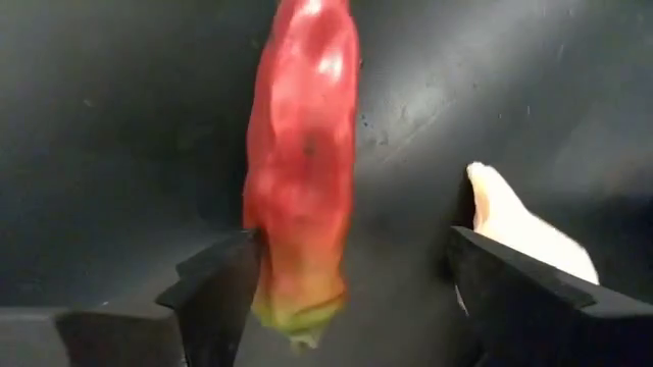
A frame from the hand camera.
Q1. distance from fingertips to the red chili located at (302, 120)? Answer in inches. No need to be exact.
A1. The gap from the gripper tips to the red chili located at (302, 120) is around 2 inches.

